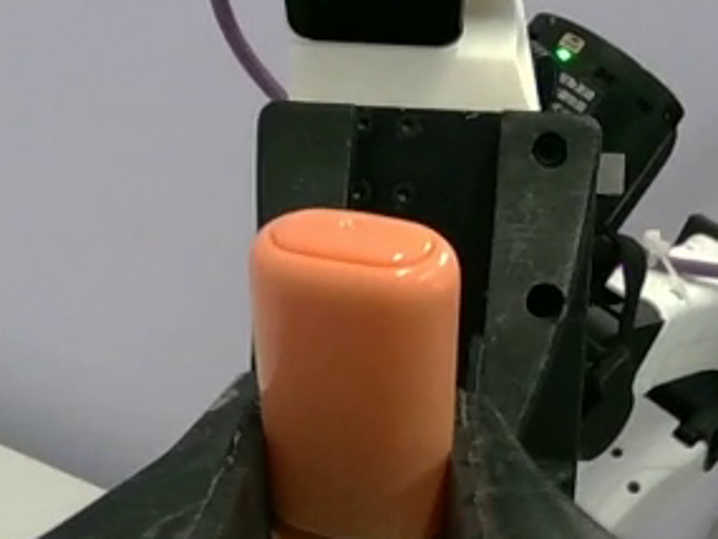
Query: When you look at this picture and think about how far things are from the camera, which would you say is nearer, point (313, 449) or point (661, 21)?
Result: point (313, 449)
Query: In terms of depth, which comes first from the camera: point (122, 371) or point (374, 293)?
Result: point (374, 293)
Query: what is distance between point (313, 449) and point (102, 278)
Result: 71.3 cm
